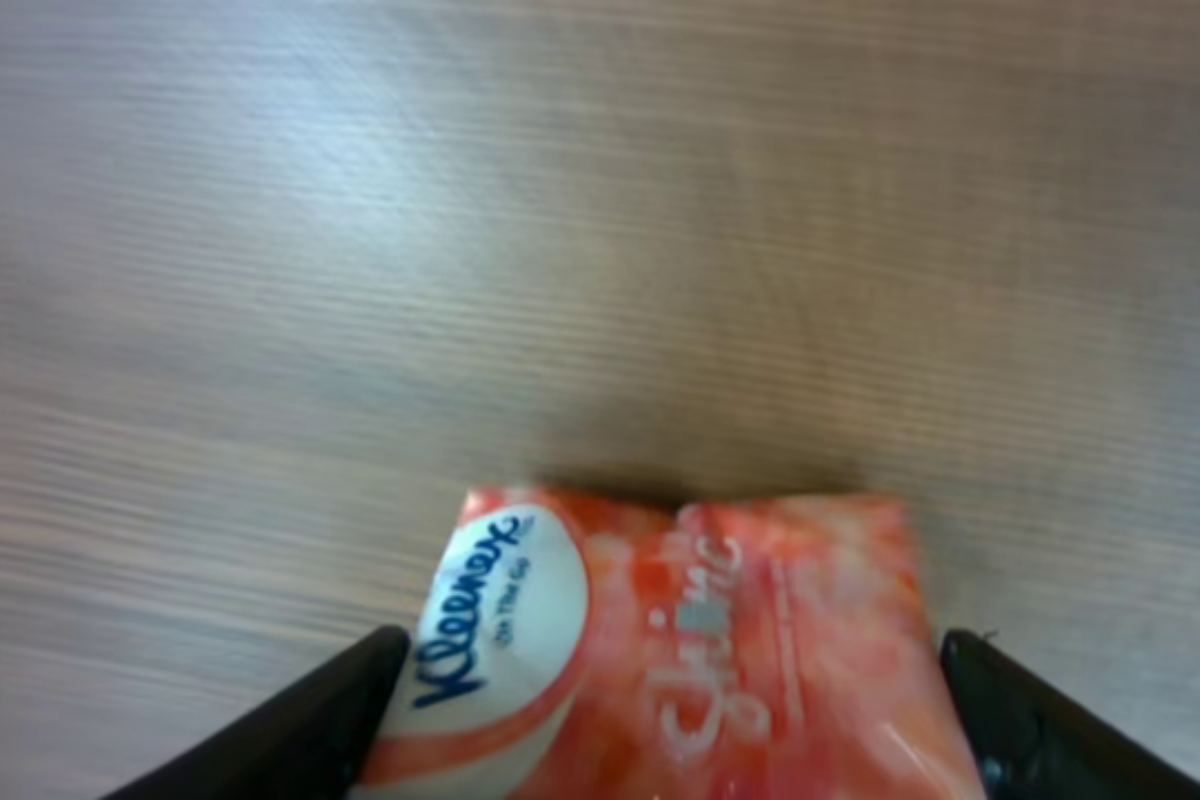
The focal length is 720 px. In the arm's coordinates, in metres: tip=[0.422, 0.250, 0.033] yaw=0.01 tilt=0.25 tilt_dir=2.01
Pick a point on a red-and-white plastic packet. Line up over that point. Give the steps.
Red-and-white plastic packet: at (665, 656)
Where the gripper would land: (674, 662)
Error right in the picture ≈ -0.001 m
Error up in the picture ≈ 0.005 m
Picture right, in the arm's axes = (cos(yaw), sin(yaw)) = (cos(0.01), sin(0.01)) = (1.000, 0.010)
Picture up, in the arm's axes = (-sin(yaw), cos(yaw)) = (-0.010, 1.000)
Move = error right × picture right + error up × picture up = -0.001 × (1.000, 0.010) + 0.005 × (-0.010, 1.000) = (-0.001, 0.005) m
New position = tip + move = (0.422, 0.250) + (-0.001, 0.005) = (0.421, 0.255) m
Distance to move = √((-0.001)² + 0.005²) = 0.005 m
Already lined up (within 0.02 m)? 0.005 < 0.02, so yes
